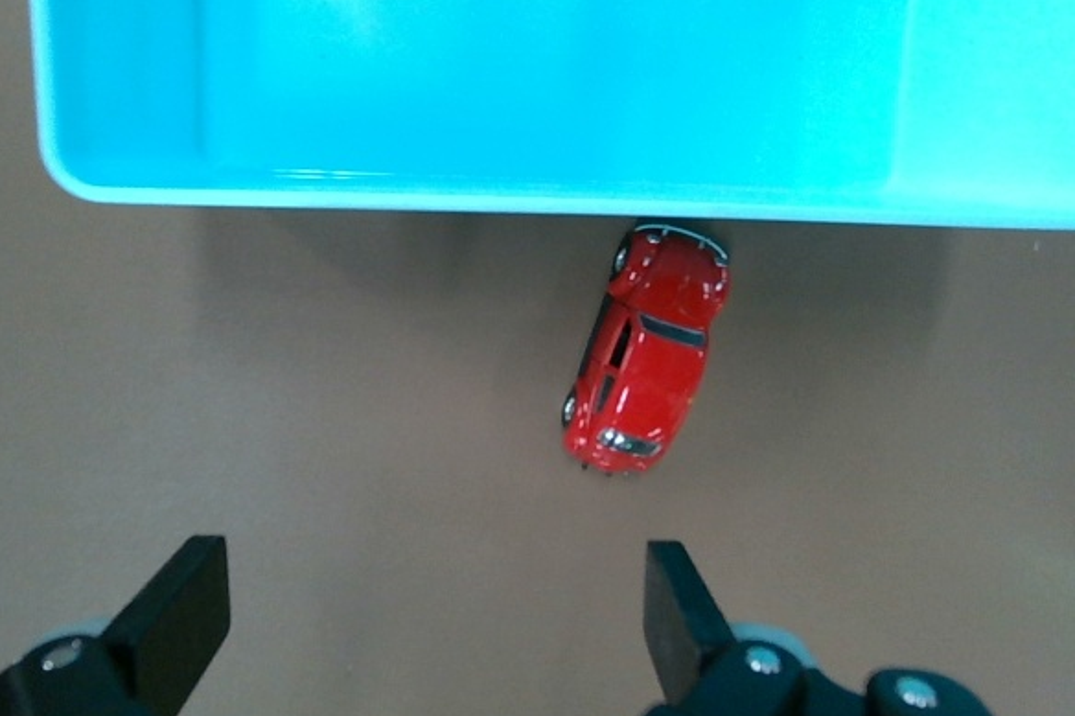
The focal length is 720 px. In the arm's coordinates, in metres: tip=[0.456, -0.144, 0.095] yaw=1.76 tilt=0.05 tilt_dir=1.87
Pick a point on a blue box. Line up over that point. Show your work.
Blue box: at (505, 17)
Going straight down, the gripper lands at: (444, 417)
Offset right in the image ≈ 0.025 m
Offset up in the image ≈ 0.151 m
Image right, in the arm's axes = (cos(yaw), sin(yaw)) = (cos(1.76), sin(1.76)) = (-0.188, 0.982)
Image up, in the arm's axes = (-sin(yaw), cos(yaw)) = (-0.982, -0.188)
Move = offset right · image right + offset up · image up = 0.025 · (-0.188, 0.982) + 0.151 · (-0.982, -0.188) = (-0.153, -0.004) m
Target = tip + move = (0.456, -0.144) + (-0.153, -0.004) = (0.303, -0.148) m
Distance to move = √((-0.153)² + (-0.004)²) = 0.153 m
Lined up already (within 0.02 m)? 0.153 ≥ 0.02, so no
